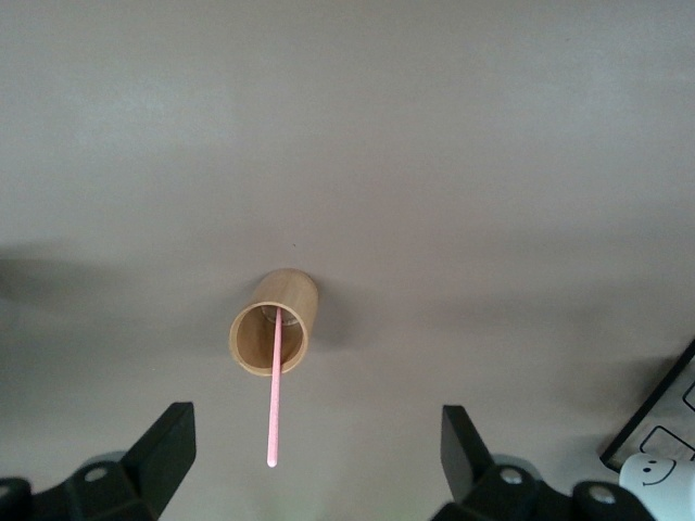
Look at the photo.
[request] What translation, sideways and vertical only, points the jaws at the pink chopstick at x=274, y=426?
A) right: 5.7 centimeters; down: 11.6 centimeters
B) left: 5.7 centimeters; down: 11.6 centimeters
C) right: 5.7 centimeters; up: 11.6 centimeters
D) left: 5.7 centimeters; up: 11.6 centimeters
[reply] B
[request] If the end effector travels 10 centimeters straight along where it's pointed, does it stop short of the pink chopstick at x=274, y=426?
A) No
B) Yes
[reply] B
